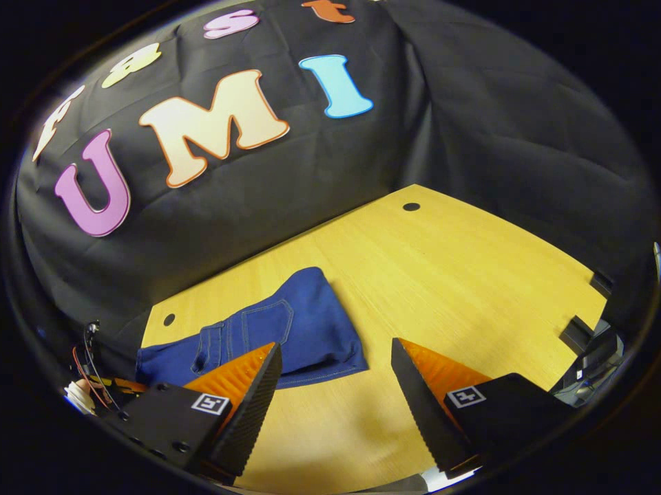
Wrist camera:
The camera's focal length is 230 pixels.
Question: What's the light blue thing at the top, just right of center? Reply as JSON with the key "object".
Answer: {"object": "letter I"}

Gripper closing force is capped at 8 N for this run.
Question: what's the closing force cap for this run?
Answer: The closing force is capped at 8 N.

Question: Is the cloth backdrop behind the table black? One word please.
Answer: Yes

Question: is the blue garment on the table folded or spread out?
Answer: folded up

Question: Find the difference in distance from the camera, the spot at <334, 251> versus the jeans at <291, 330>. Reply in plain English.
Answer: It's 23.6 centimeters deeper.

